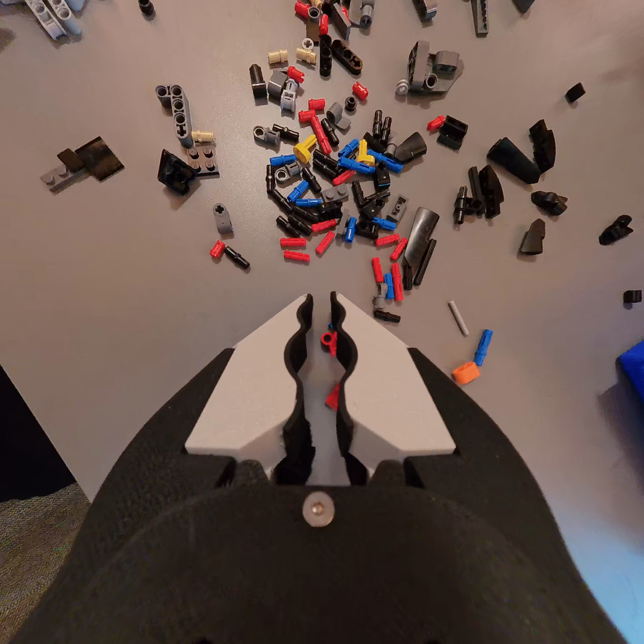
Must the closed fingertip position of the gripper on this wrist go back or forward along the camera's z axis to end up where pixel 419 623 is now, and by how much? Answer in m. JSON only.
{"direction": "back", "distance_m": 0.115}

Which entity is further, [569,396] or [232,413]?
[569,396]

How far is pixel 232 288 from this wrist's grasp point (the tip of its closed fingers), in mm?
56

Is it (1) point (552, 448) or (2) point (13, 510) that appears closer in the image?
(1) point (552, 448)

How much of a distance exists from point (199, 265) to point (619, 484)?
0.311 meters

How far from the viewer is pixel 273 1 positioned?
0.554 feet

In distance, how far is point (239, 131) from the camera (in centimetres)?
16.5

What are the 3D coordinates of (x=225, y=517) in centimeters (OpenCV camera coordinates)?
(-1.7, 3.5, 4.8)

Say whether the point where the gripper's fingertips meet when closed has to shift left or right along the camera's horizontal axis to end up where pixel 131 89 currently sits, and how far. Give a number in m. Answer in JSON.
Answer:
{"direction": "left", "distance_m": 0.113}

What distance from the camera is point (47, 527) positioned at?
0.819 meters

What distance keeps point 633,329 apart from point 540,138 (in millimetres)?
147

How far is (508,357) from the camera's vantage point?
17.9 centimetres

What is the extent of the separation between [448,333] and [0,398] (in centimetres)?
35.8

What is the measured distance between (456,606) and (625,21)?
36.2 centimetres

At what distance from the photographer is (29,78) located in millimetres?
153

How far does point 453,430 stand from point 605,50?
30.6 centimetres

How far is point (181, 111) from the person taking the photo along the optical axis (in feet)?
0.508

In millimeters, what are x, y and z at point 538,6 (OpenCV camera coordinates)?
(151, -220, 189)

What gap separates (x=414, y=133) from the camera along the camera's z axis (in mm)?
171

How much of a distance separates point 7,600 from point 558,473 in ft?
4.734

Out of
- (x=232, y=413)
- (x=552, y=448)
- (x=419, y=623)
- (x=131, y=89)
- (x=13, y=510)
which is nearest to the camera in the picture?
(x=419, y=623)

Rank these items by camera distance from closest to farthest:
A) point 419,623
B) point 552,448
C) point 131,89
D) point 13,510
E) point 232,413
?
point 419,623
point 232,413
point 131,89
point 552,448
point 13,510

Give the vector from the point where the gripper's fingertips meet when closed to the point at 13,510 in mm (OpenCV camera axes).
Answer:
(-925, 581, 658)

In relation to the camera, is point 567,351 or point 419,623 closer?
point 419,623

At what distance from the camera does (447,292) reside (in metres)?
0.177

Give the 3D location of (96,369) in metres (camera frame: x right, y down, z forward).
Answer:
(-0.128, 0.027, 0.153)

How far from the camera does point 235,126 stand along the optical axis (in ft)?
0.541
